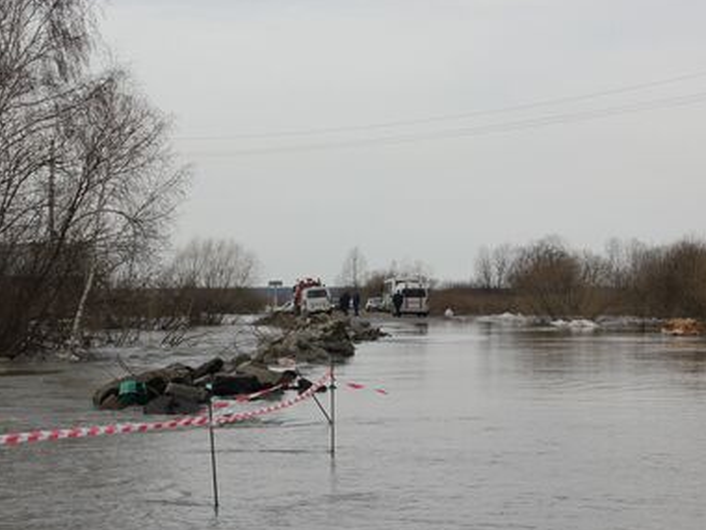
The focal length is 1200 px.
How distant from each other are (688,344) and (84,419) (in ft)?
107

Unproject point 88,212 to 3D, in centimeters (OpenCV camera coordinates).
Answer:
(-893, -175, 4019)

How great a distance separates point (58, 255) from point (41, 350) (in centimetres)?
395

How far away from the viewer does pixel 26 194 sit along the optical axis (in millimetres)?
38669

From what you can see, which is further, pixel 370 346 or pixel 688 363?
pixel 370 346

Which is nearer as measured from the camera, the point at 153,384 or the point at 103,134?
the point at 153,384

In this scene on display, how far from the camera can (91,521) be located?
1078 centimetres

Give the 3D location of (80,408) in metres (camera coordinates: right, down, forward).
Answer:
(-5.01, 2.64, 21.94)

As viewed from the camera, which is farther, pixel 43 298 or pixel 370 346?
pixel 370 346

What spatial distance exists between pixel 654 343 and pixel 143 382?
105 feet

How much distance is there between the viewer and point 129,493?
12223 mm

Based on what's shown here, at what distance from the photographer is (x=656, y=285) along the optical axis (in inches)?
3029

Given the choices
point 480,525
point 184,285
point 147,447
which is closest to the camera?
point 480,525

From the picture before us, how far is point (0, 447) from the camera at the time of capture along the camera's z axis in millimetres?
16316

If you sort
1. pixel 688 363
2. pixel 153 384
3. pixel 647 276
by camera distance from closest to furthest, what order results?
pixel 153 384 < pixel 688 363 < pixel 647 276

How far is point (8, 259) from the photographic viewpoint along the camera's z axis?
38.6m

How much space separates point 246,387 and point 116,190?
18079 mm

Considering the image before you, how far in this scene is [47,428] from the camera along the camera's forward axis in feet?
60.8

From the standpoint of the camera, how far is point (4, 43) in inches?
1504

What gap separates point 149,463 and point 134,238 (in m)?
28.0

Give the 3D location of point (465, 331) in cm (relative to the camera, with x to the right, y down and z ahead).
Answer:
(619, 369, 6602)

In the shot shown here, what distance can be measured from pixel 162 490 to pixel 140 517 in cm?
155

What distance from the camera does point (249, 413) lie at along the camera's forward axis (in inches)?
760
